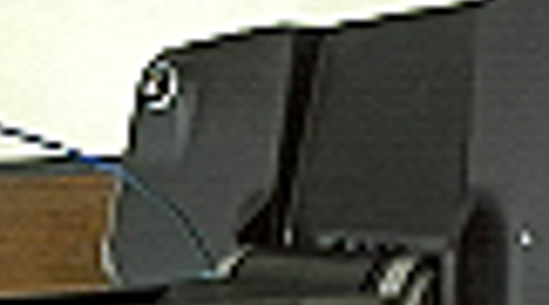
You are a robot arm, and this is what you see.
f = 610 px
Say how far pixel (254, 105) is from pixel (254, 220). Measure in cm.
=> 12.4 cm
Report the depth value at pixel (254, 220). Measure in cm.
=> 59.0 cm
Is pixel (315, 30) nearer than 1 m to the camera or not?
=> yes
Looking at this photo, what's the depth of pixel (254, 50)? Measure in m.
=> 0.659 m
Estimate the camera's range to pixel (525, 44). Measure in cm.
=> 47.3 cm
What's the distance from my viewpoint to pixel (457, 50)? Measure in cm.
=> 55.7 cm
